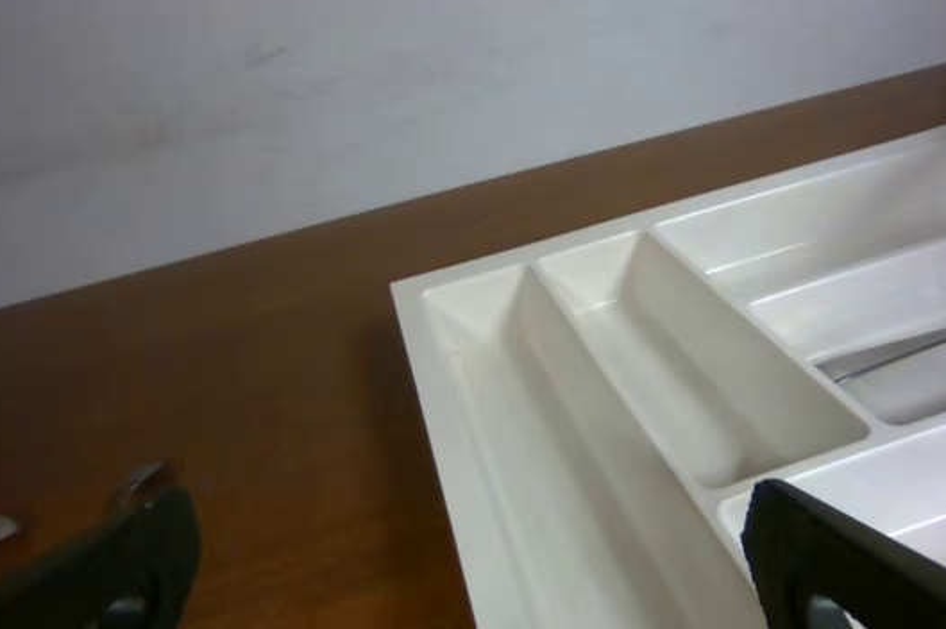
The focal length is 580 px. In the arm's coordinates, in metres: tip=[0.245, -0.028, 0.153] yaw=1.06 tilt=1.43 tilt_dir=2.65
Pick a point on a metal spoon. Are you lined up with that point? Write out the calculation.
Metal spoon: at (853, 363)
Where the gripper would land if lowered vertically: below the image
Error right in the image: about 0.184 m
Error up in the image: about 0.185 m
Image right, in the arm's axes = (cos(yaw), sin(yaw)) = (cos(1.06), sin(1.06)) = (0.489, 0.872)
Image up, in the arm's axes = (-sin(yaw), cos(yaw)) = (-0.872, 0.489)
Move = error right * image right + error up * image up = 0.184 * (0.489, 0.872) + 0.185 * (-0.872, 0.489) = (-0.071, 0.251) m
Goal = tip + move = (0.245, -0.028) + (-0.071, 0.251) = (0.174, 0.223) m
Length of the move = sqrt((-0.071)^2 + 0.251^2) = 0.261 m
Lined up (within 0.02 m)? 0.261 >= 0.02, so no
